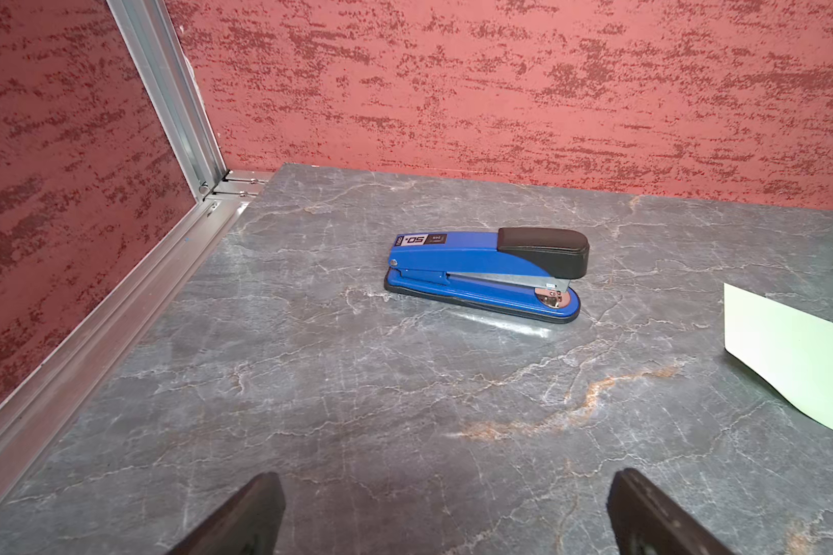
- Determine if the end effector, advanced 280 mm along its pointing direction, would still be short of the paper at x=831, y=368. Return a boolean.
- False
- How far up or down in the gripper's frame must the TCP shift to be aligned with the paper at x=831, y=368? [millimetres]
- Down by 75 mm
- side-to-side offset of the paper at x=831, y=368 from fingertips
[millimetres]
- Right by 289 mm
